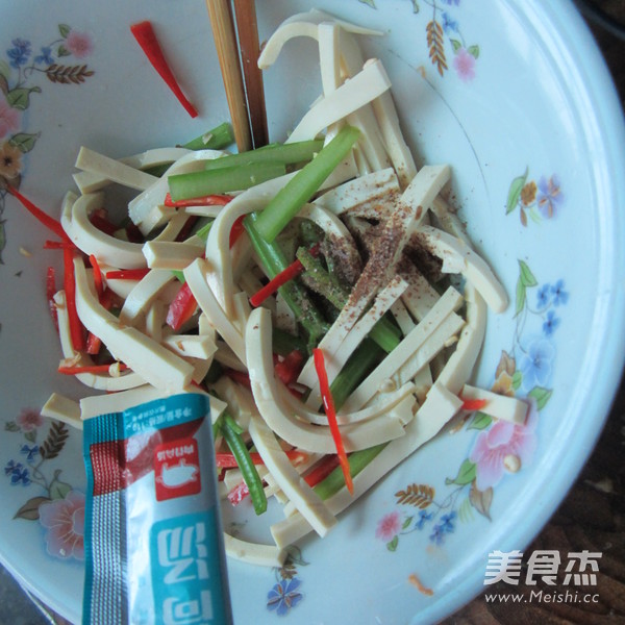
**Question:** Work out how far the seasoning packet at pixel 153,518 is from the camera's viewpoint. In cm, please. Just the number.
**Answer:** 24.4

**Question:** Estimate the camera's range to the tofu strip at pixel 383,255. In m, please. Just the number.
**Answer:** 0.297

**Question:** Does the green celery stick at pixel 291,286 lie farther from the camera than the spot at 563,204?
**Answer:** yes

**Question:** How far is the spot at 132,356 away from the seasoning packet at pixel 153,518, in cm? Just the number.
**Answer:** 8.1

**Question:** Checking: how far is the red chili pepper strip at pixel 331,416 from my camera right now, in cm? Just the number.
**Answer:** 29.9

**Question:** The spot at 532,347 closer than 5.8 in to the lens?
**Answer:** no

